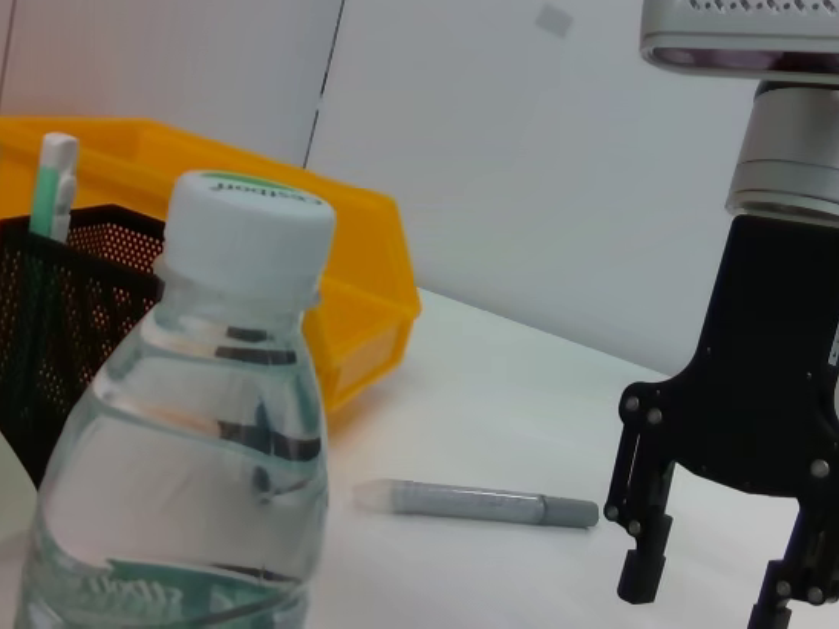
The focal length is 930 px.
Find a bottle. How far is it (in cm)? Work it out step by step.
Pixel: (179, 513)
Opposite edges: (87, 393), (325, 440)
Size in the image = sqrt((325 - 87)^2 + (440 - 393)^2) = 243 px
Actual size: about 4.8 cm
Depth = focal length * actual size / size in the image = 930 * 4.8 / 243 = 18.4 cm
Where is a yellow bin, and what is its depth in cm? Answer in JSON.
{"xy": [368, 316], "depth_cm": 54.9}
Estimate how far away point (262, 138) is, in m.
0.802
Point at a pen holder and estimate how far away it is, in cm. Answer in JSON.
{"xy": [65, 300], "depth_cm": 35.3}
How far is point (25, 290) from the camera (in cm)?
35.5
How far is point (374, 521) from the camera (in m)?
0.434
